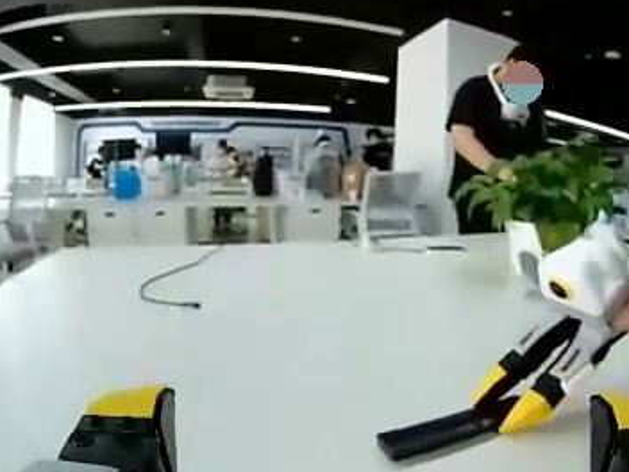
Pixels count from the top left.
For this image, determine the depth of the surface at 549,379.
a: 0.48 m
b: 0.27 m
b
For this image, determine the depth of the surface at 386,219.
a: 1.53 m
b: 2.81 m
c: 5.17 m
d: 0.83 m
b
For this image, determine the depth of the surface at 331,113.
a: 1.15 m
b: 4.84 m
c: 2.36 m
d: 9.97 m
b
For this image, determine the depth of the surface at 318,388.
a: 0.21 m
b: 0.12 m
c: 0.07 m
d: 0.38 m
d
